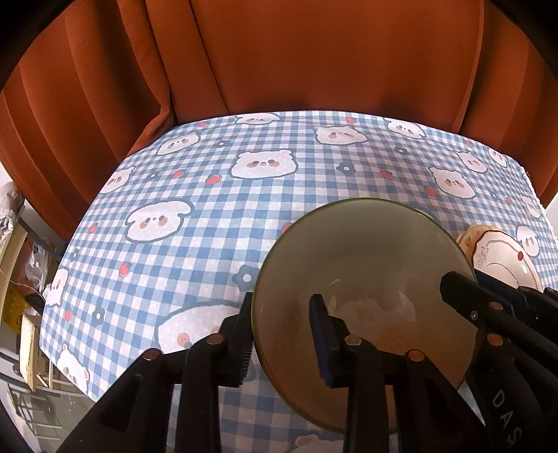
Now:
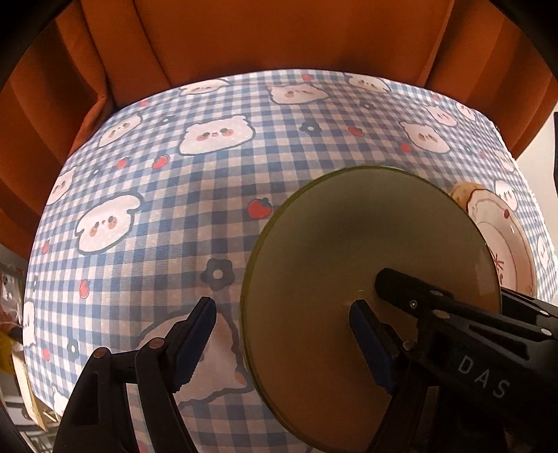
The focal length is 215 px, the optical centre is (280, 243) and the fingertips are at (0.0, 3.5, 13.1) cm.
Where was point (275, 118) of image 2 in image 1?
[317, 156]
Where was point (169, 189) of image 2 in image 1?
[218, 203]
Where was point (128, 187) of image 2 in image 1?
[181, 195]
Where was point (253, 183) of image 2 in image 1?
[289, 209]
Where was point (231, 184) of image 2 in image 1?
[271, 208]
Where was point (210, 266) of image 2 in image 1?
[241, 270]
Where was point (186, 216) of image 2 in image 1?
[229, 228]
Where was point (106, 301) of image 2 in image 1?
[143, 283]
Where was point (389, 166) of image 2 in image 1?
[408, 205]
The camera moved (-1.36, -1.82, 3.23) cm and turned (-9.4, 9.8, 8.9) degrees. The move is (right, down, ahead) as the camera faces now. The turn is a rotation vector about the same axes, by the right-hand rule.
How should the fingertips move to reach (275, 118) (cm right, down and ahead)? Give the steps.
Same point in image 1: (317, 156)
Lens distortion: too large to triangulate
Depth by eye ≈ 26.5 cm
Right of the camera ≈ -0.7 cm
Down from the camera ≈ -17.5 cm
Offset = (right, down, depth) - fingertips = (-0.7, -17.5, 26.5) - (0.0, 3.5, 13.1) = (-0.7, -21.0, 13.4) cm
Between the fingers? no
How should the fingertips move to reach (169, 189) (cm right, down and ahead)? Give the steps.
Same point in image 1: (218, 203)
Lens distortion: too large to triangulate
Depth by eye ≈ 21.4 cm
Right of the camera ≈ -12.6 cm
Down from the camera ≈ -6.1 cm
Offset = (right, down, depth) - fingertips = (-12.6, -6.1, 21.4) - (0.0, 3.5, 13.1) = (-12.6, -9.6, 8.3) cm
Between the fingers? no
